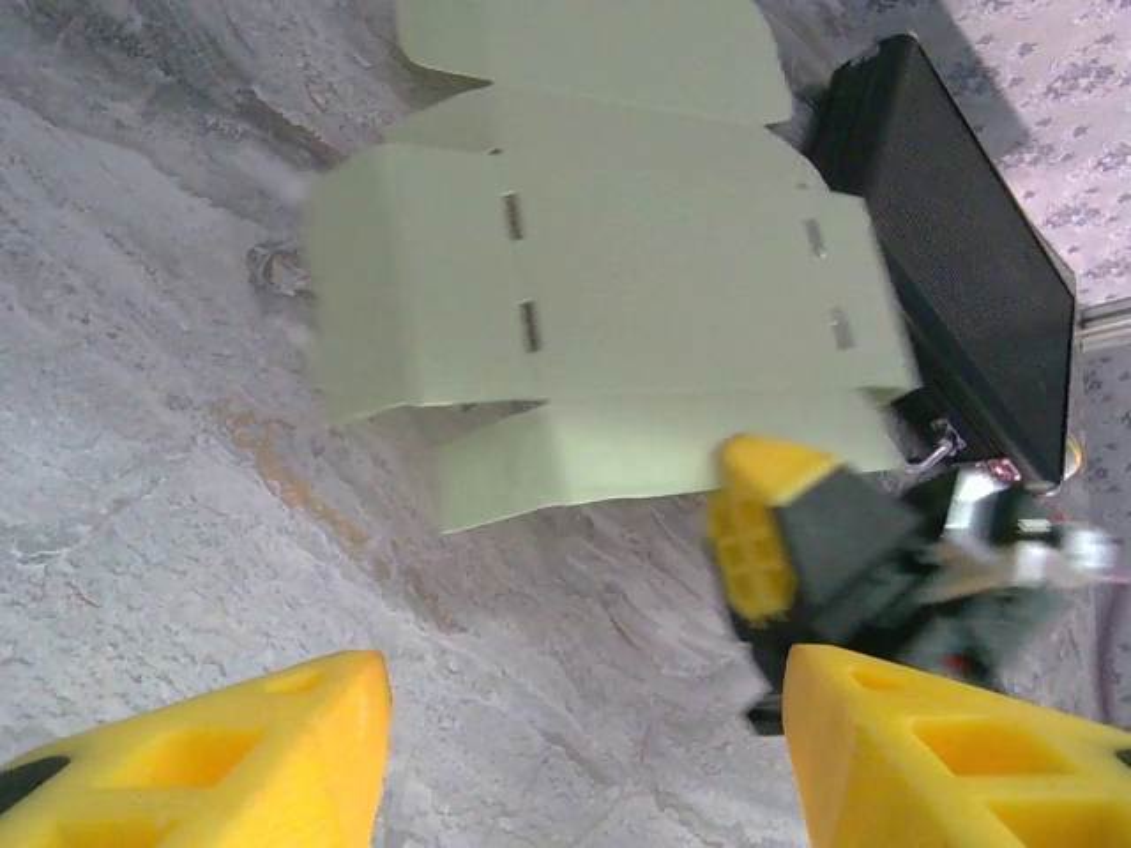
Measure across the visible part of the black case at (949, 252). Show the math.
Physical size ≈ 32.8 cm
Opposite edges: (877, 47), (1031, 483)
Size in the image = sqrt((1031 - 877)^2 + (483 - 47)^2) = 462 px
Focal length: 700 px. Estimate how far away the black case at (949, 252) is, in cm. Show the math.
Distance from the camera = focal length * physical size / size in the image = 700 * 32.8 / 462 = 49.7 cm
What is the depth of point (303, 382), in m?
0.253
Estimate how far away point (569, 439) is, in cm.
23.5
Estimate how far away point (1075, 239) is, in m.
0.762
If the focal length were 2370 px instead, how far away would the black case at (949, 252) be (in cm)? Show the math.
Distance from the camera = focal length * physical size / size in the image = 2370 * 32.8 / 462 = 168.3 cm
